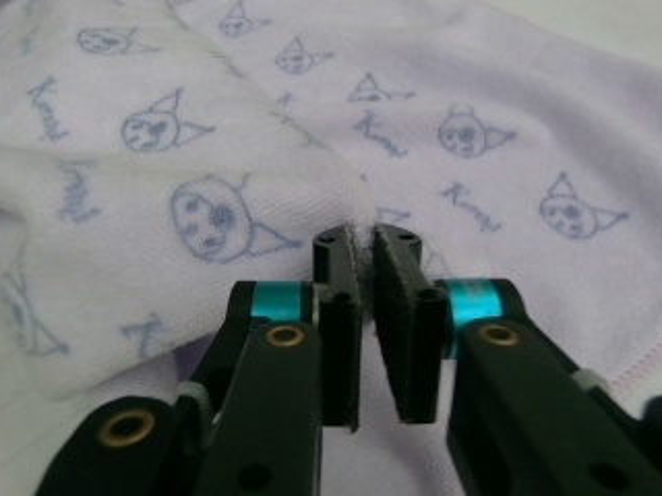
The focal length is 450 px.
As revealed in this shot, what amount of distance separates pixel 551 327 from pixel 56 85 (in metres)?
0.199

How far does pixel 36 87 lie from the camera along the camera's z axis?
17.3 centimetres

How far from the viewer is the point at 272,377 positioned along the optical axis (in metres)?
0.061

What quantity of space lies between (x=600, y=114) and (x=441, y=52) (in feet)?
0.245

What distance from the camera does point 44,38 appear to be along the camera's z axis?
18.7 centimetres

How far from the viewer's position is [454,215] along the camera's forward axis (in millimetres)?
173

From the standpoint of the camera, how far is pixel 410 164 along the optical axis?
0.623 ft

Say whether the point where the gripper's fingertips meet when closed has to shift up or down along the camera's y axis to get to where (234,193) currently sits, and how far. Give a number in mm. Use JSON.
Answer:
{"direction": "up", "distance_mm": 23}

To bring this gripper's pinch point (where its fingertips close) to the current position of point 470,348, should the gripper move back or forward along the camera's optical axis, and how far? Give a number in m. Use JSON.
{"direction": "back", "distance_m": 0.044}

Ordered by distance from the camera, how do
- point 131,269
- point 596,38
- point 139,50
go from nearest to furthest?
point 131,269
point 139,50
point 596,38

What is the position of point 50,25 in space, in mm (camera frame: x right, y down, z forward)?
(-122, -97, 190)

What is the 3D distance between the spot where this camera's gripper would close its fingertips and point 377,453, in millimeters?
50

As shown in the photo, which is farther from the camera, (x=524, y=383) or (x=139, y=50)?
(x=139, y=50)

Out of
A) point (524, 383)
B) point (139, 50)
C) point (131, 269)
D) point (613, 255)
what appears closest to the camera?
point (524, 383)

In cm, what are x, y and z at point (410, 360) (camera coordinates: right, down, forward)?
(1.4, 2.0, 8.0)

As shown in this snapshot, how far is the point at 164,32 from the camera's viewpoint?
0.631 ft

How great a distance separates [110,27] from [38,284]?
124 mm

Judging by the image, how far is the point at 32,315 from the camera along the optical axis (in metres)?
0.124

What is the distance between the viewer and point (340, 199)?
13.7 centimetres

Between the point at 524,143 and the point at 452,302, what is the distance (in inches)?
5.17

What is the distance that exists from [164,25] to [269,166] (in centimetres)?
10.4

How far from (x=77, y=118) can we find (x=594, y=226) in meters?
0.198

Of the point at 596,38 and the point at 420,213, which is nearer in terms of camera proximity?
the point at 420,213

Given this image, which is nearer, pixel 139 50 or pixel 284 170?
pixel 284 170

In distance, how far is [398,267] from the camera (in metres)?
0.091

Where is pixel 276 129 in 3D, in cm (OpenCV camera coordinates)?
(-2.0, -4.3, 16.2)

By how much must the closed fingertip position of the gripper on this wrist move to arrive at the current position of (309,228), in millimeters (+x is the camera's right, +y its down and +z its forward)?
(-12, -12, 23)
